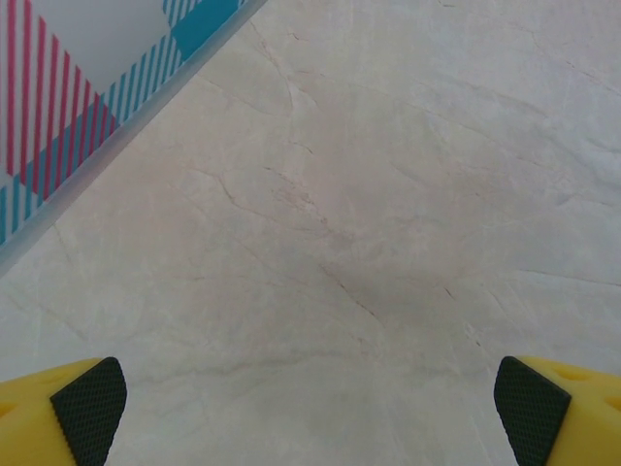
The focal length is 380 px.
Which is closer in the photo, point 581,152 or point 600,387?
point 600,387

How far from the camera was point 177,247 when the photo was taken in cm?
22.0

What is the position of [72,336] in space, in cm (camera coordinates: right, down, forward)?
(-12.5, 5.5, 20.2)

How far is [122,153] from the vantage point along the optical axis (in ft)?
0.830

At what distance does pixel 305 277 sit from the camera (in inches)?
8.10

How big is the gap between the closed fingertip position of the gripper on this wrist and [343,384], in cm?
9.7

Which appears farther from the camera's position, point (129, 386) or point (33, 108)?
point (33, 108)

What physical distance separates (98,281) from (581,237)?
0.267 meters

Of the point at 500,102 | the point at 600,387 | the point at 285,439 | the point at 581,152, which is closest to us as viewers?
the point at 600,387

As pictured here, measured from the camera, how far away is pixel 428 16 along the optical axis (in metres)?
0.285

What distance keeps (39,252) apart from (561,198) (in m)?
0.305

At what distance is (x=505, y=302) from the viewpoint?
19.1 cm

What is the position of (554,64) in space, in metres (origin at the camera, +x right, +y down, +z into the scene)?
(0.168, -0.114, 0.254)

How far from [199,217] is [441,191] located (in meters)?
0.143

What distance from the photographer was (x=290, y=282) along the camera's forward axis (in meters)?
0.205

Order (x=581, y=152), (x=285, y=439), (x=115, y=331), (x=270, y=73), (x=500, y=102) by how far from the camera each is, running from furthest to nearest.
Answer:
(x=270, y=73) > (x=500, y=102) > (x=581, y=152) > (x=115, y=331) > (x=285, y=439)

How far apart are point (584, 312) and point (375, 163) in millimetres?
133

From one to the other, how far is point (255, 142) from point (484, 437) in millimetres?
204

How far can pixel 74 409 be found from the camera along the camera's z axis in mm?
75

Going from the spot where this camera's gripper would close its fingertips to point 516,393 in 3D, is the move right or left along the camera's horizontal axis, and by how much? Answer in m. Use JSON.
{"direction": "right", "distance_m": 0.047}

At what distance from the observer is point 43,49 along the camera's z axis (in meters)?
0.246

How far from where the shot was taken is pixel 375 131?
0.800 feet

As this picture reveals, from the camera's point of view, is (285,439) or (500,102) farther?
(500,102)

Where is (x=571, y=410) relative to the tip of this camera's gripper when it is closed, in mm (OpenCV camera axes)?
(47, -3, -25)

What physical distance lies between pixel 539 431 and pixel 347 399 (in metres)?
0.111

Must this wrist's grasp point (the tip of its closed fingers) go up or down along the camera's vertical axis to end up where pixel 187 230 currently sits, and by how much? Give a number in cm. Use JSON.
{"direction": "up", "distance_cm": 3.7}

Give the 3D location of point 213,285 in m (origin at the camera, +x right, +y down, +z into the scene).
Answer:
(-0.050, 0.028, 0.208)
